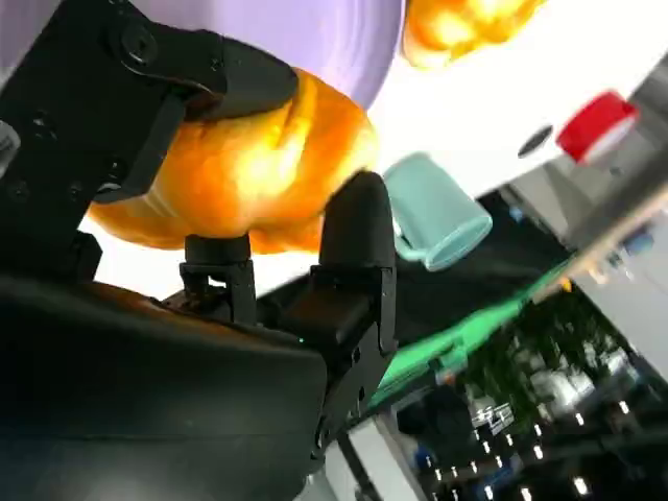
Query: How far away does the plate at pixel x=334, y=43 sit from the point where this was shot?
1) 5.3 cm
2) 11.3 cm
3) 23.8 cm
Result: 3
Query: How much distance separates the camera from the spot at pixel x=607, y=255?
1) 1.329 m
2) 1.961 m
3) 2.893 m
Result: 2
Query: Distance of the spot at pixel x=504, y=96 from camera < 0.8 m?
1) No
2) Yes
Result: 2
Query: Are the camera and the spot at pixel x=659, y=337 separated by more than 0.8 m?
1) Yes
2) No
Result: 1
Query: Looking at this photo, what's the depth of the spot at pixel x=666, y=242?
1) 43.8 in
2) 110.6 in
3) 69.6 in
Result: 3
